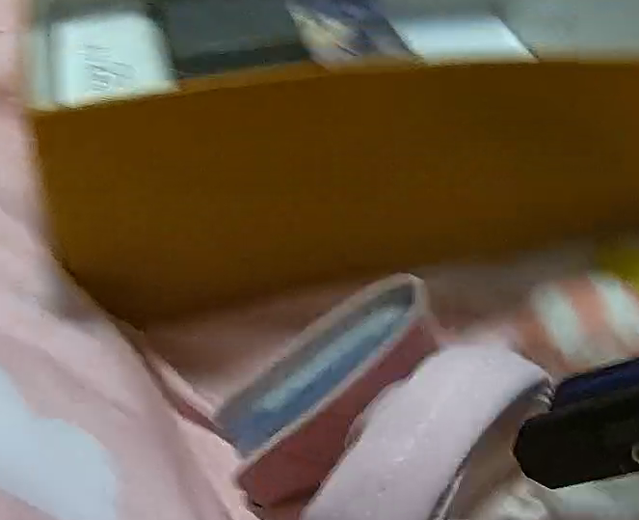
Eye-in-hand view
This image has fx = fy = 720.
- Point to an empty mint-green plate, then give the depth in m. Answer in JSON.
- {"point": null, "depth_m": null}
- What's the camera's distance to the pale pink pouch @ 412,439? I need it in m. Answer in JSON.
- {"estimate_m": 0.154}
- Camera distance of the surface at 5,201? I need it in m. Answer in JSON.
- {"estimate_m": 0.275}
